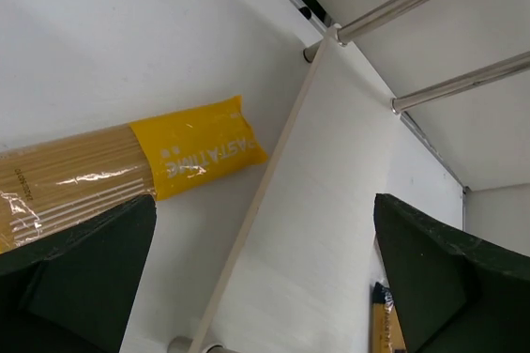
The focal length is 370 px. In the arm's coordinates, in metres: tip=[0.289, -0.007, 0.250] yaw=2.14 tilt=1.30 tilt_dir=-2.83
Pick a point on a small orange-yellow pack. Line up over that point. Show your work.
Small orange-yellow pack: at (35, 191)
Going straight down, the gripper lands at: (80, 242)
Gap right in the picture ≈ -0.045 m
Gap up in the picture ≈ 0.034 m
Picture right, in the arm's axes = (cos(yaw), sin(yaw)) = (cos(2.14), sin(2.14)) = (-0.539, 0.842)
Picture up, in the arm's axes = (-sin(yaw), cos(yaw)) = (-0.842, -0.539)
Move = gap right · picture right + gap up · picture up = -0.045 · (-0.539, 0.842) + 0.034 · (-0.842, -0.539) = (-0.004, -0.056) m
Target = tip + move = (0.289, -0.007) + (-0.004, -0.056) = (0.285, -0.063) m
Length of the move = √((-0.004)² + (-0.056)²) = 0.056 m
Lined up to begin with (within 0.02 m)? 0.056 ≥ 0.02, so no
